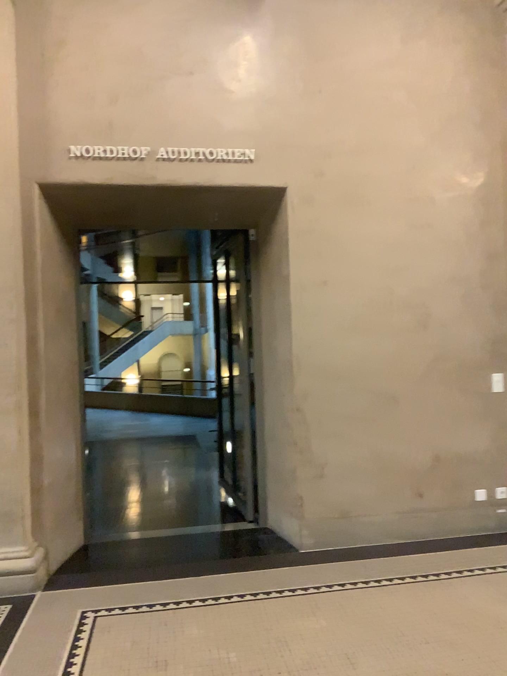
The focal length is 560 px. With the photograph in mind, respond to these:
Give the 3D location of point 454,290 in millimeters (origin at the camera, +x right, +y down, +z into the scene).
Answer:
(1569, -312, 4371)

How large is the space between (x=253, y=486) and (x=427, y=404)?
1.60 metres

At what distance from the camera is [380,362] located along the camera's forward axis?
4277 millimetres

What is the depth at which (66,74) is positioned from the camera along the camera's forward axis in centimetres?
395

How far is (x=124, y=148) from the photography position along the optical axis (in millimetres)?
4012

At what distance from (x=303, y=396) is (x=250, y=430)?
0.82 metres

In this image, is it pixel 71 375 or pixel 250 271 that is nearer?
pixel 71 375

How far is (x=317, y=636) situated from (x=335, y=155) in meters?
3.21

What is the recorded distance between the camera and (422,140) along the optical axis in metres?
4.35

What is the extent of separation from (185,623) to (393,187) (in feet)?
10.9

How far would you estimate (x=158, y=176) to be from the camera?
4.02 metres

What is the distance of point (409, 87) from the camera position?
171 inches

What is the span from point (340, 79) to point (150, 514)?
3.82 metres

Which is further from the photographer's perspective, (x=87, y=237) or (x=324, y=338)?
(x=87, y=237)

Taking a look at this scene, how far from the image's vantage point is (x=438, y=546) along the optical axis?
161 inches

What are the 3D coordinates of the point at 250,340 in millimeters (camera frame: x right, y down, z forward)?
(-13, 84, 4680)

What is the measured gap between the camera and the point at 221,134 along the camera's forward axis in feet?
13.5

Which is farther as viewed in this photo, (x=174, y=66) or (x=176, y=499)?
(x=176, y=499)

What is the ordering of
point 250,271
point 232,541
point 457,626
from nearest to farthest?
point 457,626 → point 232,541 → point 250,271

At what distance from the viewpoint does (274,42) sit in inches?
165

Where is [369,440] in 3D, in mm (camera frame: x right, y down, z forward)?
(888, 836, 4258)

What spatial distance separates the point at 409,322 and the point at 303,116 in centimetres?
175

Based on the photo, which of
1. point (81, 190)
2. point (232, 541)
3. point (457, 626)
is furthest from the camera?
point (232, 541)
